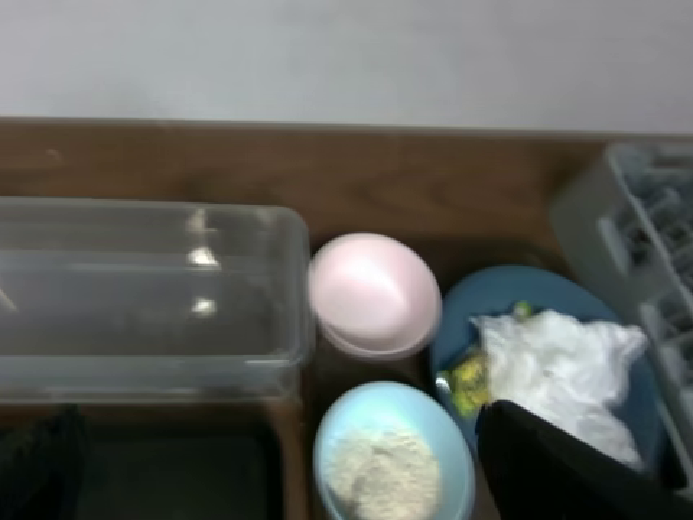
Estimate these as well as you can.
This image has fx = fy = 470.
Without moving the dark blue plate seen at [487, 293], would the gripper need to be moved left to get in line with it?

no

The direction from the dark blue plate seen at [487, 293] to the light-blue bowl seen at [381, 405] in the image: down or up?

down

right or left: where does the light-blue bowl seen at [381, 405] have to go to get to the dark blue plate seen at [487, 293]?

right

